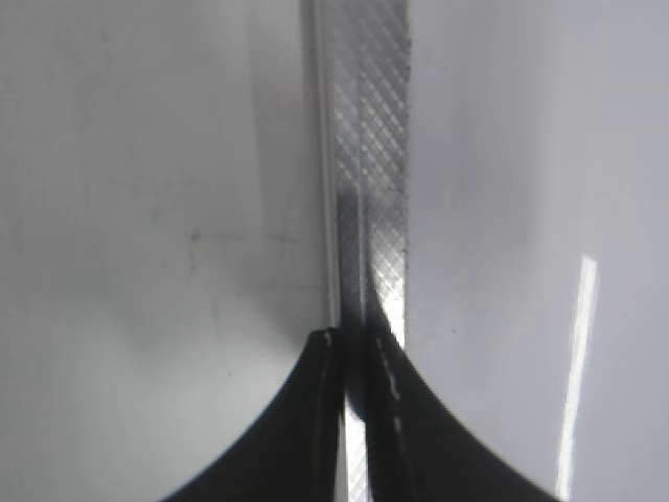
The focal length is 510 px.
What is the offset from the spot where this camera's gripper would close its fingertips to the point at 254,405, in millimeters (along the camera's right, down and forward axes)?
(-21, 8, 0)

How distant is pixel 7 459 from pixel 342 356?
0.262ft

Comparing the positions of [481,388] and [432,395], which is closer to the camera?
[432,395]

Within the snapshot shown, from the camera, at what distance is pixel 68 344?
10.6 centimetres

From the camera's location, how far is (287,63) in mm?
95

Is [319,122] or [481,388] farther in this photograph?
[481,388]

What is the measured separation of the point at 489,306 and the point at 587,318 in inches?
1.30

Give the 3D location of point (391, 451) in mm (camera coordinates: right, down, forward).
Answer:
(8, 31, 74)

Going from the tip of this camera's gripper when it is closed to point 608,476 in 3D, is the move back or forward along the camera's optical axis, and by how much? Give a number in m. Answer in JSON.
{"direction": "forward", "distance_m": 0.033}

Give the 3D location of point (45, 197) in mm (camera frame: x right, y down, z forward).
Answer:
(-54, -7, 97)

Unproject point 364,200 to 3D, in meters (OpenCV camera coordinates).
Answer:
(0.006, -0.007, 0.102)

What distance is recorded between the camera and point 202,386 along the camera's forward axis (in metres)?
0.12

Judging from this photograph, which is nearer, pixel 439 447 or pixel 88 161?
pixel 439 447

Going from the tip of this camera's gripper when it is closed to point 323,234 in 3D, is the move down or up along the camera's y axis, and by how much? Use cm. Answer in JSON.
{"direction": "up", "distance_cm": 3.2}

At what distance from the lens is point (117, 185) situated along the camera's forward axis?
9.8cm

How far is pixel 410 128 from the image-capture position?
10.2 centimetres

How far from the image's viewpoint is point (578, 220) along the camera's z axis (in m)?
0.12

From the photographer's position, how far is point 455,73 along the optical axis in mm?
103

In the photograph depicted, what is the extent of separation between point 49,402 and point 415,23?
0.11 metres

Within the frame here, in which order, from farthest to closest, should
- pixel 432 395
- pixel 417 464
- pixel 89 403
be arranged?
pixel 89 403, pixel 432 395, pixel 417 464

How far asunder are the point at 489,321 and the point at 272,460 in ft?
0.23

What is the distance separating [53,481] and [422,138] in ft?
0.37

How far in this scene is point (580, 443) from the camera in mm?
147

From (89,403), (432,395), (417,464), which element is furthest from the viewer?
(89,403)

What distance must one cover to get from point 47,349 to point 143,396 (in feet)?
0.07

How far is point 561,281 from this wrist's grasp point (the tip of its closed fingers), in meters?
0.06

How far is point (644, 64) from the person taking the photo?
0.12 m
